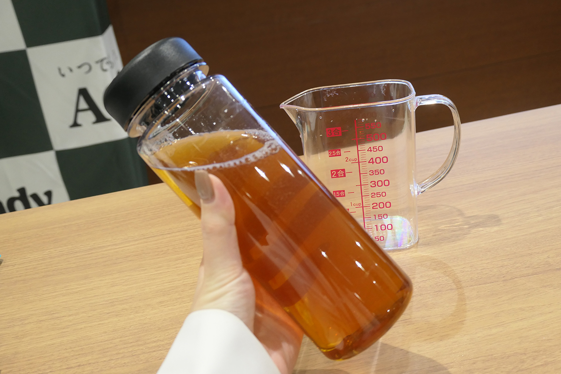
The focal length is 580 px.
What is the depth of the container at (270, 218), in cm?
32.5
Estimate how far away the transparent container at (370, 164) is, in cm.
49.5
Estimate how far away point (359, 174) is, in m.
0.462
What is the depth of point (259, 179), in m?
0.293
